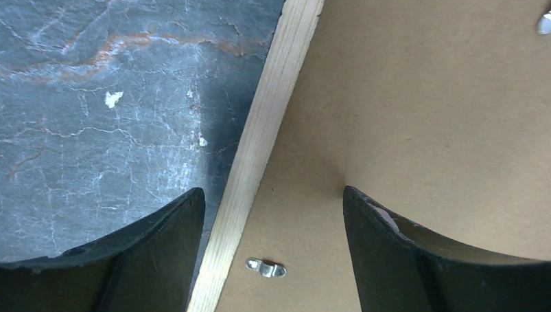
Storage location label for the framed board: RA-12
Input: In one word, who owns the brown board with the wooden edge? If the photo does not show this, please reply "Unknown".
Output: Unknown
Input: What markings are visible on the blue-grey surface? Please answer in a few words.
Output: Pale, crack-like veins and reddish-brown streaks
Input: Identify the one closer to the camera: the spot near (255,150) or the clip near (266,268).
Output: the spot near (255,150)
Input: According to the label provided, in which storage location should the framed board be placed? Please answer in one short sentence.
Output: The framed board should be placed in storage location RA-12.
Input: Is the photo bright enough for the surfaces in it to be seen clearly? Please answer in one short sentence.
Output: Yes, the photo is bright enough for the surfaces to be seen clearly.
